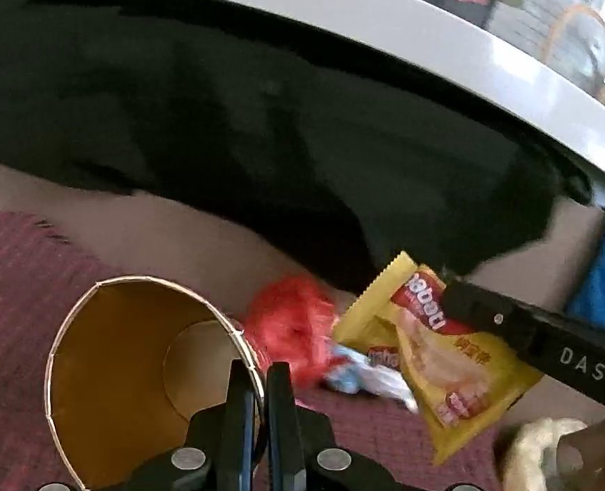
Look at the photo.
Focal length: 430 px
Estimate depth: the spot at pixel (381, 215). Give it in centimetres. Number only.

33.0

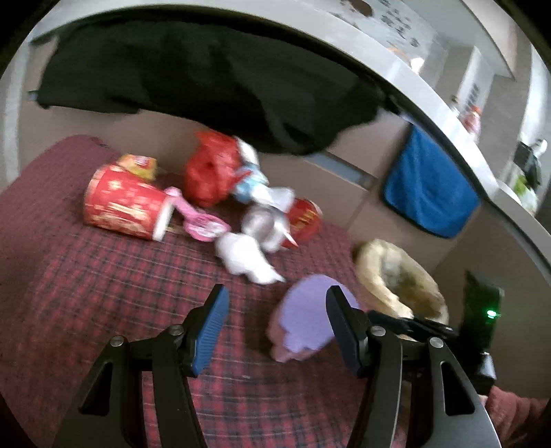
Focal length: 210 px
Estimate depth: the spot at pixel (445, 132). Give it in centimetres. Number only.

27.3

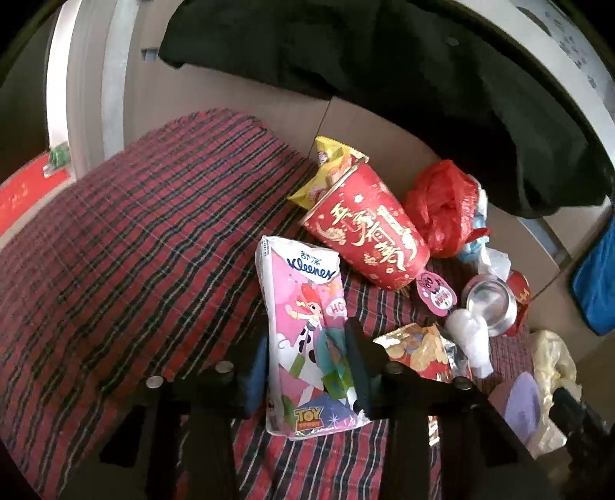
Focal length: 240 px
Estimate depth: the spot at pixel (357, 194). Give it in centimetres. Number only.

13.3

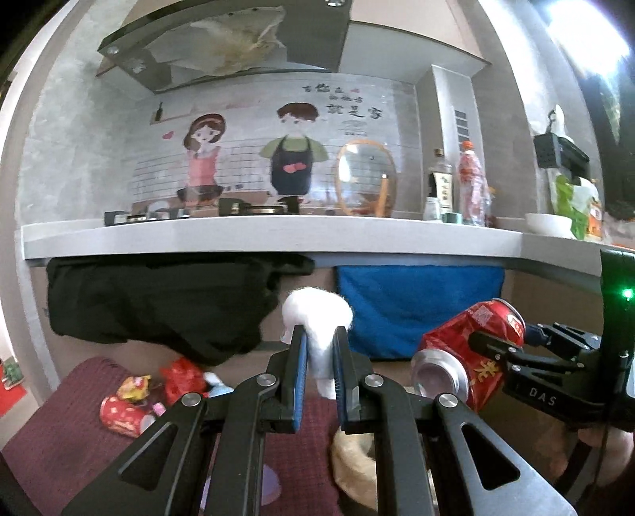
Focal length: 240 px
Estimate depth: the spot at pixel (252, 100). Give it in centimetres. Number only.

83.9

